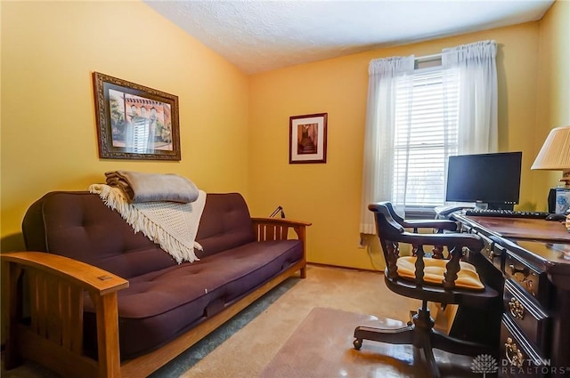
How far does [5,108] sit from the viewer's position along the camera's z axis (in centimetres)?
147

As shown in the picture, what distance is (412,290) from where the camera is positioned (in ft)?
4.35

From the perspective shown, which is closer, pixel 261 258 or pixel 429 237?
pixel 429 237

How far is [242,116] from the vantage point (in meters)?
3.45

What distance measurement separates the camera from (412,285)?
1342 millimetres

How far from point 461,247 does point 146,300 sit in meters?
1.43

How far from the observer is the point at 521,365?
91cm

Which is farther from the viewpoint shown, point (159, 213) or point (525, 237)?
point (159, 213)

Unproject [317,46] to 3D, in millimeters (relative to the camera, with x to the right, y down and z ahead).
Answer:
(332, -1454, 2809)

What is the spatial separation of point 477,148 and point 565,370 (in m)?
2.06

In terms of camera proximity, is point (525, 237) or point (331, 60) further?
point (331, 60)

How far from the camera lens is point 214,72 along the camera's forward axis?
9.66 feet

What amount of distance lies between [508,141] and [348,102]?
1492 millimetres

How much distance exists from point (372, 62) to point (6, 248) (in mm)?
3171

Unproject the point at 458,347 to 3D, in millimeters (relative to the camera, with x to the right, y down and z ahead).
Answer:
(896, 820, 1424)

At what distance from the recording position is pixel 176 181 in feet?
6.73

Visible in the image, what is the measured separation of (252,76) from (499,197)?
291cm

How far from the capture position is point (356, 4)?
212 centimetres

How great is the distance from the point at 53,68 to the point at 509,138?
344 centimetres

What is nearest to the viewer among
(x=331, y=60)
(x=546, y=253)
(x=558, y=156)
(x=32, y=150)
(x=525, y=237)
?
(x=546, y=253)

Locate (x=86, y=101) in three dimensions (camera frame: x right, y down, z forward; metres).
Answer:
(-1.31, -0.58, 1.82)

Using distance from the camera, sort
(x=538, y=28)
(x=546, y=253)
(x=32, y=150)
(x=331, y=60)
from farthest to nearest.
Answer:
(x=331, y=60), (x=538, y=28), (x=32, y=150), (x=546, y=253)

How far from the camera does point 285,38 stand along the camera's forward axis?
2654 mm
